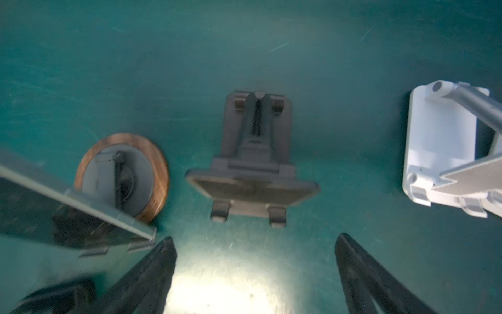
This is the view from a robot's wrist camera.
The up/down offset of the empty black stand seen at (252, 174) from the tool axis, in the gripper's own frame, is 0.039 m up.
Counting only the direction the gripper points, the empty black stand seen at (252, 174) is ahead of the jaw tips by 0.011 m.
